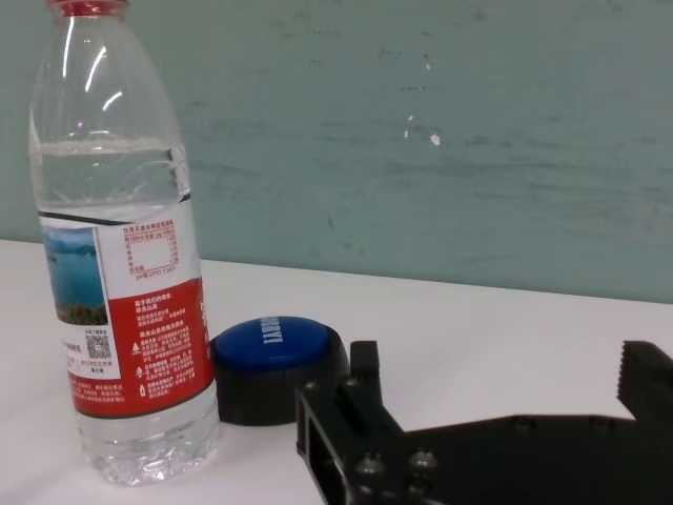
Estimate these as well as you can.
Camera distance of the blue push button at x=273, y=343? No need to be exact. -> Estimated at 35 centimeters.
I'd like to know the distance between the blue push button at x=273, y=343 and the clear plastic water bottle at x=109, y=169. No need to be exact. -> It comes to 13 centimeters.
